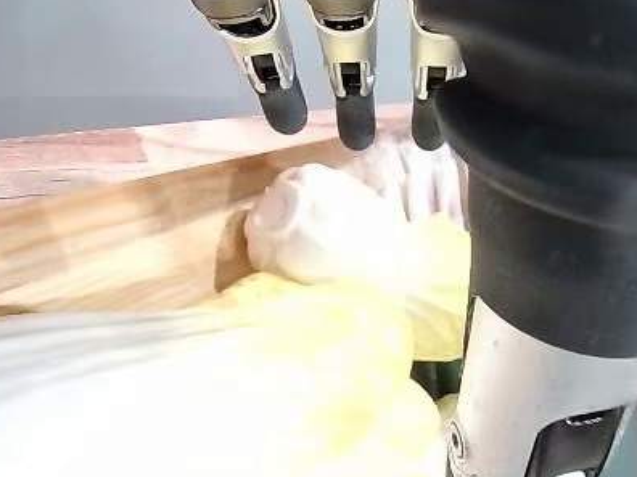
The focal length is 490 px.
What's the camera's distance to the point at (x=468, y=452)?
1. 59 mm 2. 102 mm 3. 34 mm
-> 2
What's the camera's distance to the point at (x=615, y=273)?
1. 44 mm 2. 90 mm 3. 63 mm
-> 3
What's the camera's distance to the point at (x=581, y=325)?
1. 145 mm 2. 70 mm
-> 2
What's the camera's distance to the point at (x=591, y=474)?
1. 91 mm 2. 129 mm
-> 1
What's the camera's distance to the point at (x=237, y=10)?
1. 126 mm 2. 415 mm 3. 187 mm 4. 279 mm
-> 1
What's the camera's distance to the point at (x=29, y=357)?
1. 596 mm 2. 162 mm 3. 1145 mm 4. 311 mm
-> 2
